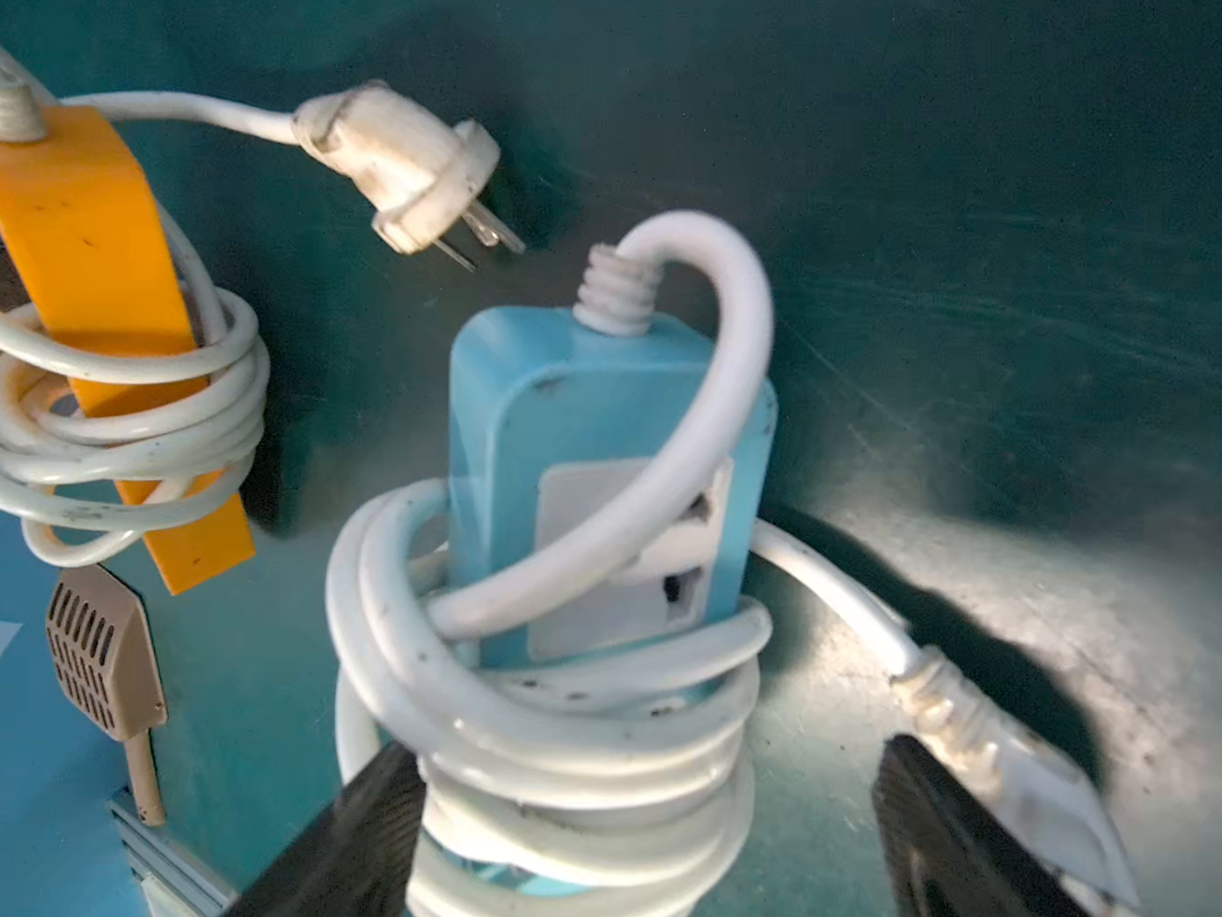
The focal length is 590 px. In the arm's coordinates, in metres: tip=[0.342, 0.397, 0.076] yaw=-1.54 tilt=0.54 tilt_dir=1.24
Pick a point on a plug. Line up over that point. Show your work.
Plug: pixel (421, 165)
Where the gripper would land: (648, 776)
Offset right in the image ≈ -0.071 m
Offset up in the image ≈ 0.094 m
Image right, in the arm's axes = (cos(yaw), sin(yaw)) = (cos(-1.54), sin(-1.54)) = (0.031, -1.000)
Image up, in the arm's axes = (-sin(yaw), cos(yaw)) = (1.000, 0.031)
Move = offset right · image right + offset up · image up = -0.071 · (0.031, -1.000) + 0.094 · (1.000, 0.031) = (0.092, 0.074) m
Goal = tip + move = (0.342, 0.397) + (0.092, 0.074) = (0.434, 0.471) m
Length of the move = √(0.092² + 0.074²) = 0.118 m
Lined up before moving (within 0.02 m)? 0.118 ≥ 0.02, so no
